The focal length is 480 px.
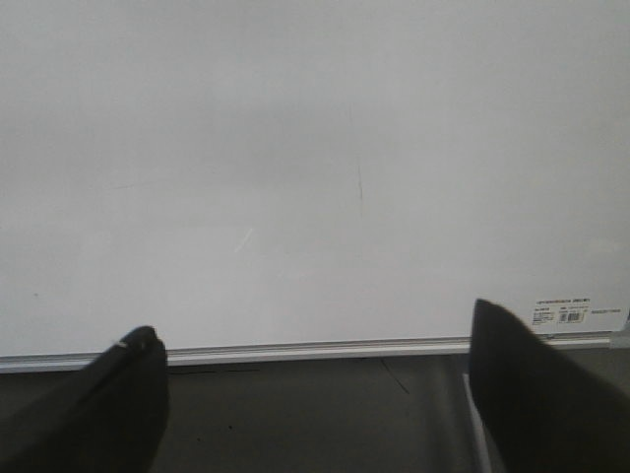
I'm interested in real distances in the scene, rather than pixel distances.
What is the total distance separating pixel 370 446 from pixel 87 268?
0.81 m

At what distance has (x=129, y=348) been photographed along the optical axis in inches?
3.88

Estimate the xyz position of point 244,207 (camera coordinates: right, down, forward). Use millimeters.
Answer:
(-51, -13, 365)

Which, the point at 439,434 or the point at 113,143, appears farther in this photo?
the point at 439,434

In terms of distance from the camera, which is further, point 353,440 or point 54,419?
point 353,440

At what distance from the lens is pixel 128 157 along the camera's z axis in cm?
34.4

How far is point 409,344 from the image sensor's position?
1.421 ft

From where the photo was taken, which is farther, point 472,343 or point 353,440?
point 353,440

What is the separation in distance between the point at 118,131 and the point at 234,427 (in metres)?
0.85

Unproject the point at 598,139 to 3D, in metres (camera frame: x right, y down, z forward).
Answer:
(0.204, -0.061, 0.348)

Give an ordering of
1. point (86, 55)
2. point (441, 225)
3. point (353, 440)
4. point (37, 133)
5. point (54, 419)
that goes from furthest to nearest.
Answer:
1. point (353, 440)
2. point (441, 225)
3. point (37, 133)
4. point (86, 55)
5. point (54, 419)

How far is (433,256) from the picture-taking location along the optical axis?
1.281 feet

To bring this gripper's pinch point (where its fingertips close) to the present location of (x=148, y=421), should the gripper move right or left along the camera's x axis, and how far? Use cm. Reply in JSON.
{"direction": "left", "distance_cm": 3.7}

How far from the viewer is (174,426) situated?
3.396 ft

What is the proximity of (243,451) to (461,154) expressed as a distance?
87.1 cm

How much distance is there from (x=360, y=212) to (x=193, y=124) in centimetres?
13.7

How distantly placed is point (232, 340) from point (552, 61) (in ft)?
1.07

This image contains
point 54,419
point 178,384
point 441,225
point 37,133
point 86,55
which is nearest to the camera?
point 54,419

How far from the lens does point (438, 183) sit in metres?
0.36

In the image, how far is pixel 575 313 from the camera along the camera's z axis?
0.42 m

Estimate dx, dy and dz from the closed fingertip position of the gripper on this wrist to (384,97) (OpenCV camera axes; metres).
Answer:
(0.046, -0.119, 0.213)

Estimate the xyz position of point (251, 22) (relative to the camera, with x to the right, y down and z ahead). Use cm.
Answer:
(-3.8, -12.7, 30.5)

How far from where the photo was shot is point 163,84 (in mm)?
321

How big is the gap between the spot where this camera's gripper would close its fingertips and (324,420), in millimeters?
1000

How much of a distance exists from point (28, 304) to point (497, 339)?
406 millimetres

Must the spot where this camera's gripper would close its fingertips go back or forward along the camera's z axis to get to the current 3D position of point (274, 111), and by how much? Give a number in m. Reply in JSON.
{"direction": "forward", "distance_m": 0.216}

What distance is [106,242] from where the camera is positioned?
37.6cm
